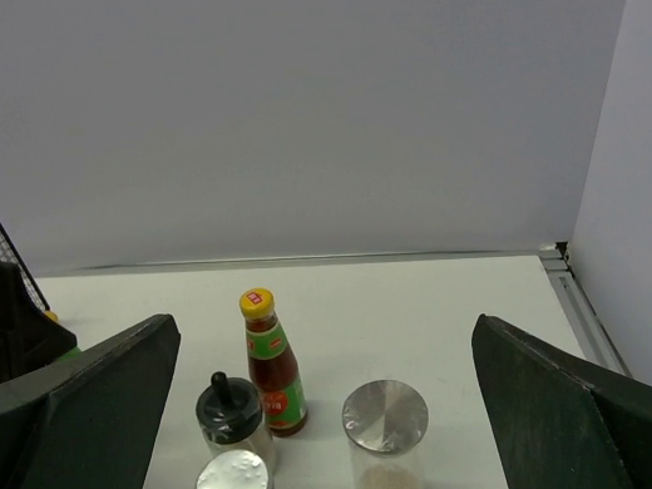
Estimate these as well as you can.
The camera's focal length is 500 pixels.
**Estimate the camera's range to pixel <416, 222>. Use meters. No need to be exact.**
0.80 m

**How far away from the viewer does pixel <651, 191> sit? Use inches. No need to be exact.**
22 in

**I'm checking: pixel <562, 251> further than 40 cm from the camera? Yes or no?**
yes

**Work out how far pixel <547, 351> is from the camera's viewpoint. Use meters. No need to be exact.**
0.11 m

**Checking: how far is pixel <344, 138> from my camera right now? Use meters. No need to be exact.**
0.72 m

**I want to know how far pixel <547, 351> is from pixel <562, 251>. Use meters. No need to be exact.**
0.77 m

